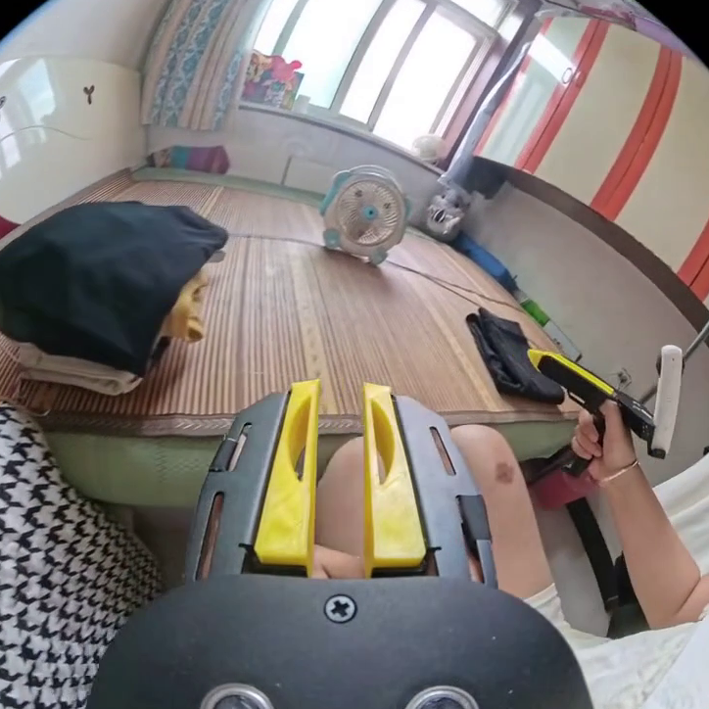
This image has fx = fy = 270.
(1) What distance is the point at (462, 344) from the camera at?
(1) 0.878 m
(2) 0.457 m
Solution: (1)
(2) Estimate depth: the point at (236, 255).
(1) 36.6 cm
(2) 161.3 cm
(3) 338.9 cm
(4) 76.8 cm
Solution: (4)
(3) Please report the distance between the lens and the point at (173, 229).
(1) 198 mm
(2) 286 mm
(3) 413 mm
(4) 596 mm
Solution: (3)
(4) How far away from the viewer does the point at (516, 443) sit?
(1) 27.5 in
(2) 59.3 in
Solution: (1)
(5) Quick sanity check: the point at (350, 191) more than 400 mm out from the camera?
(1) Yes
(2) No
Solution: (1)
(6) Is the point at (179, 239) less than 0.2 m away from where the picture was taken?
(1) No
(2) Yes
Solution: (1)
